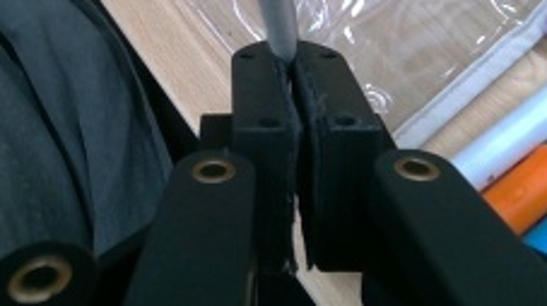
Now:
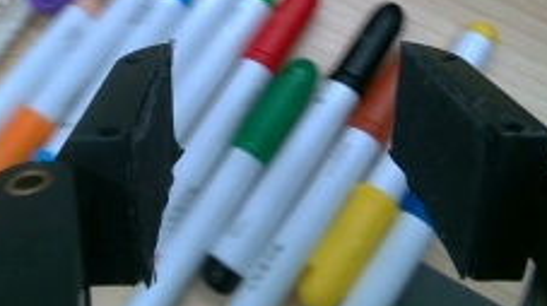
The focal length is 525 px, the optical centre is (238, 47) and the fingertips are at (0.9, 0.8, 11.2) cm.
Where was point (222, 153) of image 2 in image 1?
out of view
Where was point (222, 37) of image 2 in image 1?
out of view
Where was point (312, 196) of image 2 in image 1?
out of view
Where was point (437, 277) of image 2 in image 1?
out of view
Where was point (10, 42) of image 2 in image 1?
[516, 60]
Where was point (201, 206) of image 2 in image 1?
out of view
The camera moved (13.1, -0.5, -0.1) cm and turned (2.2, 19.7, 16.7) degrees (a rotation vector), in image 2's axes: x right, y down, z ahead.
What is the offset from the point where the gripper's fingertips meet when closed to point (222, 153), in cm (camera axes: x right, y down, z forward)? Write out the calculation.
Same point in image 1: out of view, so can't triangulate
Depth by eye: about 20.1 cm
Right of the camera = (x - centre x) * depth / focal length = (222 - 238) * 20.1 / 525 = -0.6 cm
Down from the camera = (y - centre y) * depth / focal length = (153 - 47) * 20.1 / 525 = 4.1 cm
Offset = (right, down, depth) - fingertips = (-0.6, 4.1, 20.1) - (0.9, 0.8, 11.2) = (-1.5, 3.3, 8.9) cm
If I closed now, would that point be between the fingertips? no
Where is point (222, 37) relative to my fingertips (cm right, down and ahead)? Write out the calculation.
Same point in image 1: out of view, so can't triangulate
Depth by eye: about 21.7 cm
Right of the camera = (x - centre x) * depth / focal length = (222 - 238) * 21.7 / 525 = -0.7 cm
Down from the camera = (y - centre y) * depth / focal length = (37 - 47) * 21.7 / 525 = -0.4 cm
Offset = (right, down, depth) - fingertips = (-0.7, -0.4, 21.7) - (0.9, 0.8, 11.2) = (-1.6, -1.2, 10.5) cm
If I closed now, would that point be between the fingertips? no
